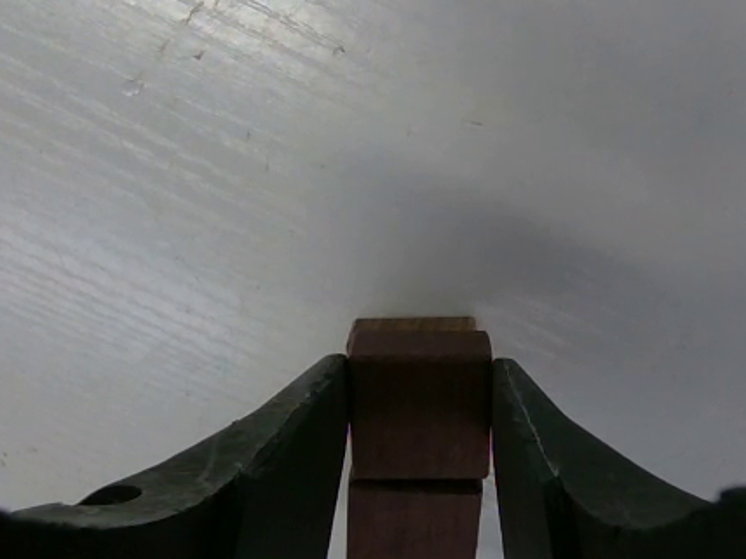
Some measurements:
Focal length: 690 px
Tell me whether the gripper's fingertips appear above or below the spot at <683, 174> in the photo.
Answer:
Below
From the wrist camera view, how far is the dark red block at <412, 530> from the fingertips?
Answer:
Around 1.3 inches
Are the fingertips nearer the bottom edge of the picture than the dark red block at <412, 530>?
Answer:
No
